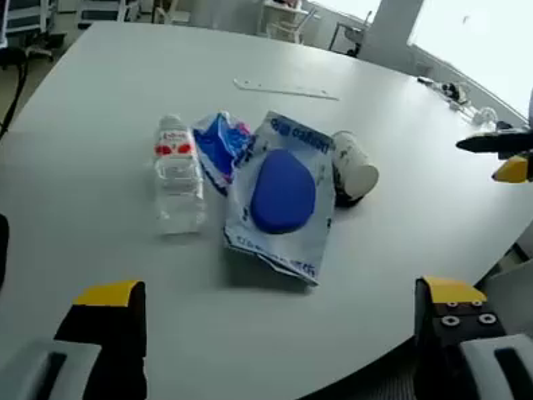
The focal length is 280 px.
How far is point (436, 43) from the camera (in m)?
2.45
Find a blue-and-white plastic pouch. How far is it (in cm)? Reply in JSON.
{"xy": [294, 252], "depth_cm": 28.7}
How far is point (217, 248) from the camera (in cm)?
27.6
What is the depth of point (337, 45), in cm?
352.8
